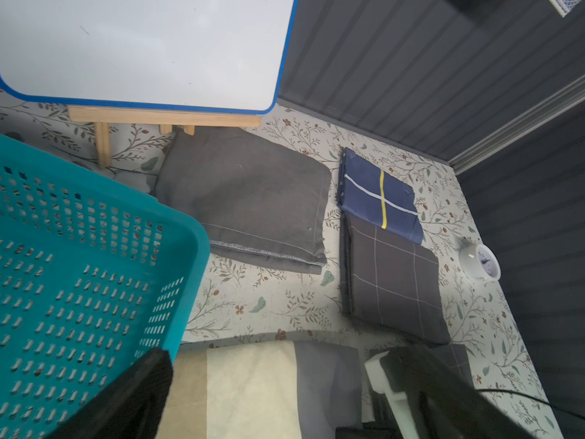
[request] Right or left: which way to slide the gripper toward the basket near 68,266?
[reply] Left.
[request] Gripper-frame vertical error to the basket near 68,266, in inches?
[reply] Down 3.0 in.
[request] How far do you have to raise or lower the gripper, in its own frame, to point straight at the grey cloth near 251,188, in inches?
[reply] Down 1.5 in.
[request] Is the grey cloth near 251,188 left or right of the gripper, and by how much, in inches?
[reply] Left 1.9 in.
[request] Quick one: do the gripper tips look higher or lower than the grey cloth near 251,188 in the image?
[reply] Lower.
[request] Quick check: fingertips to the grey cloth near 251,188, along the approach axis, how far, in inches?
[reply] 11.1 in.
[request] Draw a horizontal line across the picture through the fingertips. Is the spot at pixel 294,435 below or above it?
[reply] Below.
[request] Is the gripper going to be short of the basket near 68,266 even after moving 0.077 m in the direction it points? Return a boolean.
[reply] True
